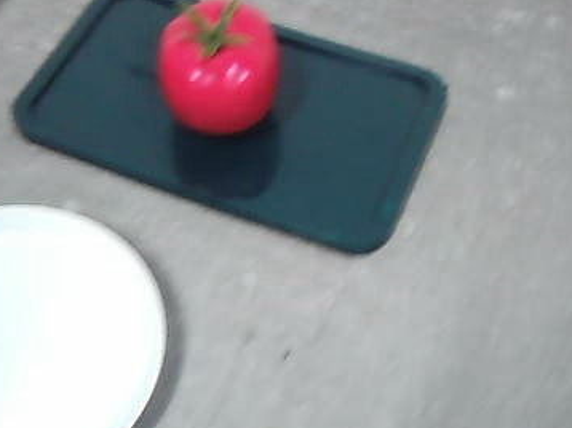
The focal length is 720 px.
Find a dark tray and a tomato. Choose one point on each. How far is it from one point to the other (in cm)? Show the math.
Dark tray: pixel (325, 171), depth ≈ 46.7 cm
Tomato: pixel (218, 48), depth ≈ 42.7 cm
Offset across the image ≈ 9.2 cm
Depth offset = 46.7 − 42.7 = 4.0 cm
Straight-line distance = √(offset across the image² + depth offset²) = √(9.2² + 4.0²) = 10.0 cm
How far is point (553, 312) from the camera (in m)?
0.43
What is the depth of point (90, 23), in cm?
52.3
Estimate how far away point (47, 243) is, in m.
0.43
